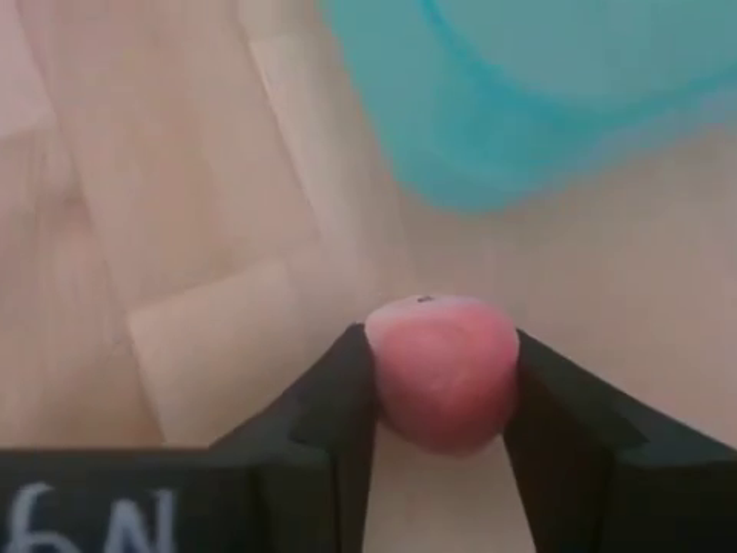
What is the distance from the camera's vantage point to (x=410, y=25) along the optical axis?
0.413 ft

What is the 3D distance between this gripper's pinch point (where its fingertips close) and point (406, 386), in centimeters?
2.0

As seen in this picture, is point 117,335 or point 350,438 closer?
point 350,438

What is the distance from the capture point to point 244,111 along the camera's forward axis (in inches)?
4.69

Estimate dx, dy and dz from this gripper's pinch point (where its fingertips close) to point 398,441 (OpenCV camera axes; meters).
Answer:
(-0.006, 0.018, 0.002)

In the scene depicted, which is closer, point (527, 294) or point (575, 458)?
point (575, 458)

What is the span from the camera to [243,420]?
10.9 centimetres

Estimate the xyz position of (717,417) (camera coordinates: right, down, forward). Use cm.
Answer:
(8.5, 3.4, 11.8)

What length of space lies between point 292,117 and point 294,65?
0.54 inches

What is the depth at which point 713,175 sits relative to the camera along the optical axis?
128mm

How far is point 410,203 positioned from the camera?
0.391 feet

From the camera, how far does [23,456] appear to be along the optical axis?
35 mm

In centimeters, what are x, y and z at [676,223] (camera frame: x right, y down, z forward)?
(7.9, -1.4, 12.5)

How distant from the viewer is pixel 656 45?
0.131 meters

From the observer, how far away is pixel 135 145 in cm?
11.6

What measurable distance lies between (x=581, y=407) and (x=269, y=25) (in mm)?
111

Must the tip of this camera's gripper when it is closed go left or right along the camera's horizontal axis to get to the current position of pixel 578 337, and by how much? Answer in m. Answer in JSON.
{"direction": "right", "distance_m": 0.037}

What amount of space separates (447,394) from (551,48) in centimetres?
9.6

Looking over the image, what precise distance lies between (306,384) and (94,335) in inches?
2.35

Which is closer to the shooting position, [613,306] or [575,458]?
[575,458]

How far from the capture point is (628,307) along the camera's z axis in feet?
0.394

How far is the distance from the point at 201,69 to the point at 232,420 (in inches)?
3.23

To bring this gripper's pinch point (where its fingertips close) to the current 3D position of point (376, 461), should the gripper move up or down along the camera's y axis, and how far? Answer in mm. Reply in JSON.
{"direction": "down", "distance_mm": 22}

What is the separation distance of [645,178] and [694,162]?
15mm

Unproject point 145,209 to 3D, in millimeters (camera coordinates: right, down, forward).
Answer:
(-50, -15, 114)
